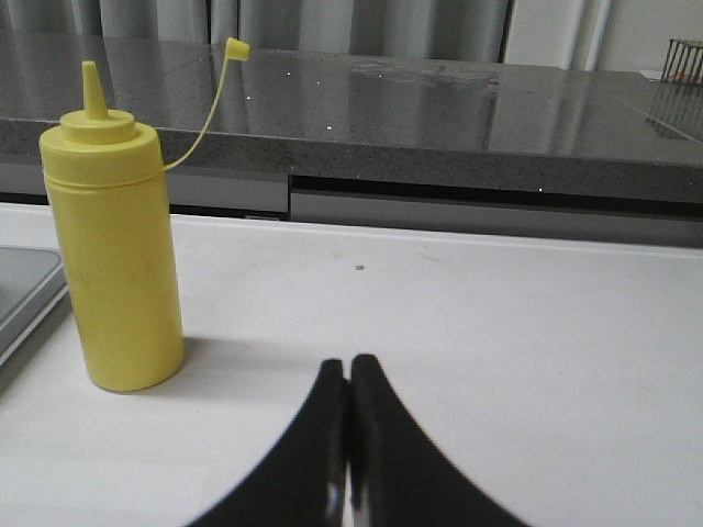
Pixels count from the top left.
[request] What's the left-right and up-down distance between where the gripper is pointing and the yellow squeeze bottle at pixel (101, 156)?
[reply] 13.2 cm left, 1.8 cm up
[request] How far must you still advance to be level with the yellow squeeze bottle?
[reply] about 18.1 cm
